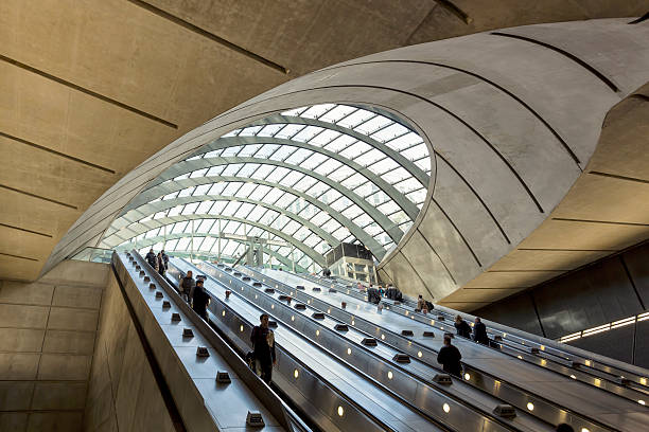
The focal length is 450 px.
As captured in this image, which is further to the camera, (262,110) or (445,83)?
(445,83)

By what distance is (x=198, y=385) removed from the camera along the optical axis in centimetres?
471

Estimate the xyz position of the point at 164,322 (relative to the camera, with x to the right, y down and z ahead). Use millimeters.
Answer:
(-2551, 1704, 7176)

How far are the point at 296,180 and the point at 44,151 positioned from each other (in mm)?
30948

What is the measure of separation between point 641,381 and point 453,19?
8.78 meters

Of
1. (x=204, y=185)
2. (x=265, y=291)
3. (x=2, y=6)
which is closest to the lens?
(x=2, y=6)

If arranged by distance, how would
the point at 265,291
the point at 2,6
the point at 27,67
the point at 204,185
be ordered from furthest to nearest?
the point at 204,185 → the point at 265,291 → the point at 27,67 → the point at 2,6

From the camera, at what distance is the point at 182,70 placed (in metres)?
5.80

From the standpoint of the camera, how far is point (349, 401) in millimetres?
5789

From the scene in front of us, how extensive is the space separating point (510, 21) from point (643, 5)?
179 cm

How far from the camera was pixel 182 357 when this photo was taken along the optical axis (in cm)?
554

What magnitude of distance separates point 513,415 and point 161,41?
666cm

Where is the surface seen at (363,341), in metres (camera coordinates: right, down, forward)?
(0.87, 2.83, 10.10)

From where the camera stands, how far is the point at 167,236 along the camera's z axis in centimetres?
4441

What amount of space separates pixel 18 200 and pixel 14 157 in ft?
7.00

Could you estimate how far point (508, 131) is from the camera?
46.4 ft

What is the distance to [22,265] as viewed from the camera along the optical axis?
14.2 metres

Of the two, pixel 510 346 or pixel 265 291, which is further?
pixel 265 291

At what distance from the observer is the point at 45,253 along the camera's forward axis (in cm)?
1266

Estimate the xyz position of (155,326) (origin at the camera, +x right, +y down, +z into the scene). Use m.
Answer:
(-2.67, 1.75, 7.07)

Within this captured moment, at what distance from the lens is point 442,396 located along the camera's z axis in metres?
6.57

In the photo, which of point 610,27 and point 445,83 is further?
point 445,83

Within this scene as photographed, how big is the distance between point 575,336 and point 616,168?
10.2 meters
